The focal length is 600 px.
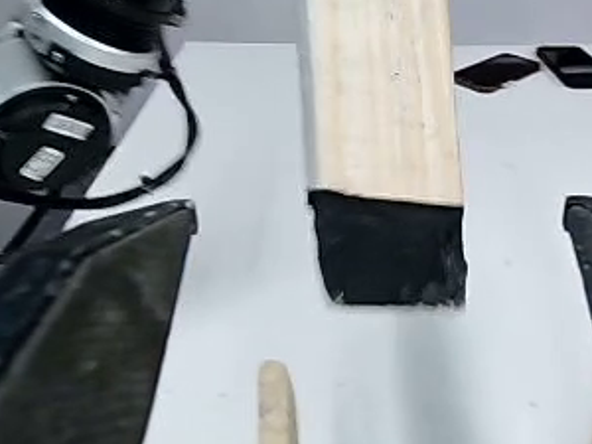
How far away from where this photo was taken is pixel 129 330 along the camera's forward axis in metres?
0.08

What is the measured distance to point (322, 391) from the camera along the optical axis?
0.40 metres

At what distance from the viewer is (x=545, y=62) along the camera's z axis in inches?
37.27

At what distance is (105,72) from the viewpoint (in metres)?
0.34

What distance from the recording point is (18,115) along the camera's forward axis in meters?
0.34

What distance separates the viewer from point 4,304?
0.223 ft

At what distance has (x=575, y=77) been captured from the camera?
872 millimetres

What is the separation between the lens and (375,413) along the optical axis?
385 mm

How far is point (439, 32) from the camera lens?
0.12 metres

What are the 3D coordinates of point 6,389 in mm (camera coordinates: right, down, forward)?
(-26, 15, 60)

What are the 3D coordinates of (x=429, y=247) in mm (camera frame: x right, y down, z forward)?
(25, 5, 111)

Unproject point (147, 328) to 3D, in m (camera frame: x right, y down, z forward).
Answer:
(-0.020, 0.015, 0.086)
